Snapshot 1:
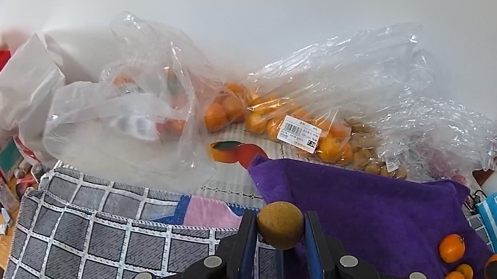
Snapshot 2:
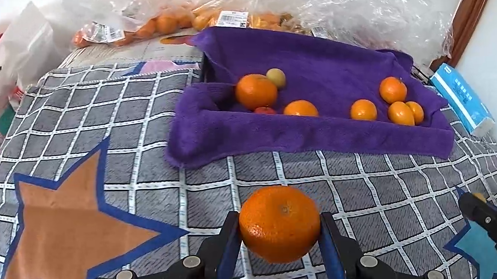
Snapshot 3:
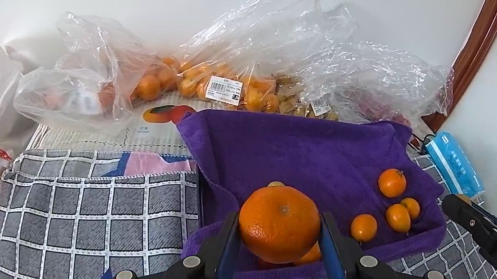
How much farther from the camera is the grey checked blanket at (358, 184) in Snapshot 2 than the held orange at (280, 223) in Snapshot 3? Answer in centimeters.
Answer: 10.7 cm
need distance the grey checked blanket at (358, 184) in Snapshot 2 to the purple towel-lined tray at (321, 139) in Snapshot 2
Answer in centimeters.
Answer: 5.5 cm
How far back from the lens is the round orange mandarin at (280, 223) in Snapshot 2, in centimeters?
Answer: 9.9 cm
